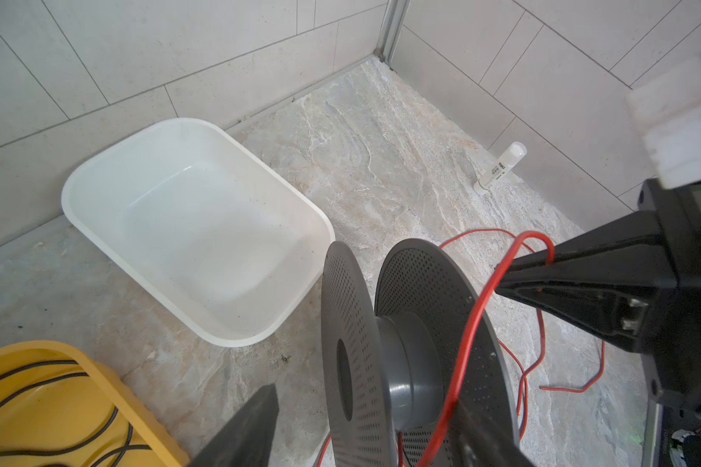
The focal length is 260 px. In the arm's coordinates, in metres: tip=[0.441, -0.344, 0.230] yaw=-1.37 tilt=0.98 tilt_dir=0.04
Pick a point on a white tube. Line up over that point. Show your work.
White tube: at (515, 151)
Going straight down, the gripper lands at: (311, 400)
Gap right in the image ≈ 0.271 m
Gap up in the image ≈ 0.306 m
Image right, in the arm's axes = (cos(yaw), sin(yaw)) = (cos(-1.37), sin(-1.37)) = (0.199, -0.980)
Image up, in the arm's axes = (-sin(yaw), cos(yaw)) = (0.980, 0.199)
Move = gap right * image right + gap up * image up = 0.271 * (0.199, -0.980) + 0.306 * (0.980, 0.199) = (0.354, -0.205) m
Target = tip + move = (0.441, -0.344) + (0.354, -0.205) = (0.795, -0.549) m
Length of the move = sqrt(0.354^2 + (-0.205)^2) = 0.409 m
Lined up before the move (within 0.02 m)? 0.409 >= 0.02, so no
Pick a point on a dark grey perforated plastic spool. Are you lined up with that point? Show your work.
Dark grey perforated plastic spool: at (424, 287)
Going straight down, the gripper lands at: (311, 400)
Gap right in the image ≈ 0.065 m
Gap up in the image ≈ 0.068 m
Image right, in the arm's axes = (cos(yaw), sin(yaw)) = (cos(-1.37), sin(-1.37)) = (0.199, -0.980)
Image up, in the arm's axes = (-sin(yaw), cos(yaw)) = (0.980, 0.199)
Move = gap right * image right + gap up * image up = 0.065 * (0.199, -0.980) + 0.068 * (0.980, 0.199) = (0.080, -0.050) m
Target = tip + move = (0.441, -0.344) + (0.080, -0.050) = (0.521, -0.394) m
Length of the move = sqrt(0.080^2 + (-0.050)^2) = 0.094 m
Lined up (within 0.02 m)? 0.094 >= 0.02, so no
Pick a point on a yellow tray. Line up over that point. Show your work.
Yellow tray: at (63, 402)
Going straight down, the gripper lands at: (311, 400)
Gap right in the image ≈ -0.216 m
Gap up in the image ≈ 0.000 m
Image right, in the arm's axes = (cos(yaw), sin(yaw)) = (cos(-1.37), sin(-1.37)) = (0.199, -0.980)
Image up, in the arm's axes = (-sin(yaw), cos(yaw)) = (0.980, 0.199)
Move = gap right * image right + gap up * image up = -0.216 * (0.199, -0.980) + 0.000 * (0.980, 0.199) = (-0.043, 0.212) m
Target = tip + move = (0.441, -0.344) + (-0.043, 0.212) = (0.398, -0.132) m
Length of the move = sqrt((-0.043)^2 + 0.212^2) = 0.216 m
Lined up before the move (within 0.02 m)? 0.216 >= 0.02, so no
